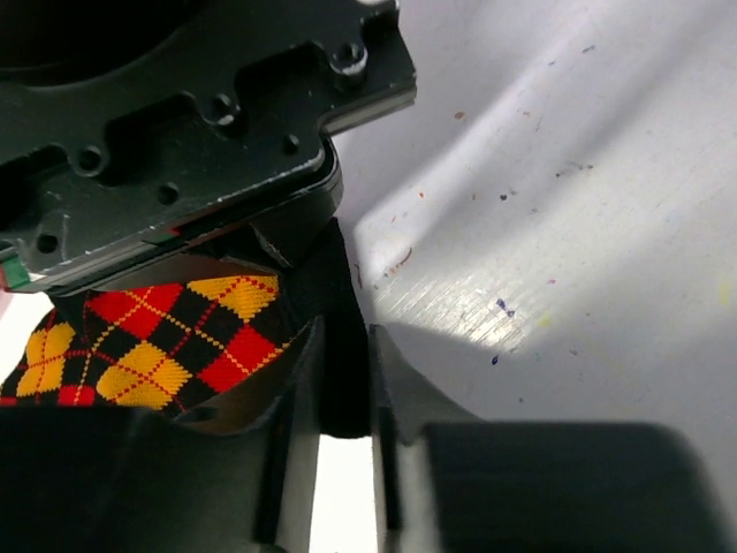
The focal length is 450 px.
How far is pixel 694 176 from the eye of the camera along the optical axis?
113 millimetres

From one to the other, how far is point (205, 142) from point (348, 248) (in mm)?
96

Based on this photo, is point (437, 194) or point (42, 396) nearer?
point (437, 194)

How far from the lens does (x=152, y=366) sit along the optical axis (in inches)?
7.76

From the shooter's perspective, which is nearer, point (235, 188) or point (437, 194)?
point (235, 188)

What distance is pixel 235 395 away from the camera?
0.086 metres

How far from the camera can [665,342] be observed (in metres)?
0.114

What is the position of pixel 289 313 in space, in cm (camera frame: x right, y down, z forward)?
(-2.7, 1.2, 15.9)

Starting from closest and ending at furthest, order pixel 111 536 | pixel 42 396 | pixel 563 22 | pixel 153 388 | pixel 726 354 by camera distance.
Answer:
pixel 111 536 < pixel 726 354 < pixel 563 22 < pixel 153 388 < pixel 42 396

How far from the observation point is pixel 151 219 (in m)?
0.070

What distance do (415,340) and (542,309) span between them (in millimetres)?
41

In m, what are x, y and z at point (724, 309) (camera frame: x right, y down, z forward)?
(0.087, 0.007, 0.108)

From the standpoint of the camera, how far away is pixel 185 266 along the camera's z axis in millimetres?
99

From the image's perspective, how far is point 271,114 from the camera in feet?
0.230

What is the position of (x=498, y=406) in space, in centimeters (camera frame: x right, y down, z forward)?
(3.9, 3.8, 13.3)

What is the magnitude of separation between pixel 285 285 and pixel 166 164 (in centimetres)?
8.7

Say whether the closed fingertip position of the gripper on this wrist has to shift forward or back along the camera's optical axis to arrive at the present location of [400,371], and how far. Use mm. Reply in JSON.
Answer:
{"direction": "back", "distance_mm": 44}

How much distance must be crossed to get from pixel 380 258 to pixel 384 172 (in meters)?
0.030

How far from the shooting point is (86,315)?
8.37 inches

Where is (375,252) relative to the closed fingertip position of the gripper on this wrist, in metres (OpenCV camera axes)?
(0.009, -0.027, 0.008)

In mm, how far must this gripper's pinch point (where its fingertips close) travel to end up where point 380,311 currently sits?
14

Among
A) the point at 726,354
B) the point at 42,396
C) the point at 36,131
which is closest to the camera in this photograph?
the point at 36,131

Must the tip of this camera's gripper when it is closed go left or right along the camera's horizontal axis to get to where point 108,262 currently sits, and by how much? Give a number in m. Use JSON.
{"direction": "left", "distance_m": 0.039}

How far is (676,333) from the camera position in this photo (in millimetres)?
113

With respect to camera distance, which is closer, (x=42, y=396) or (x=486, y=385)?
(x=486, y=385)

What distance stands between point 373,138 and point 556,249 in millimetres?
74

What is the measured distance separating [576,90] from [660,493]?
0.413 feet
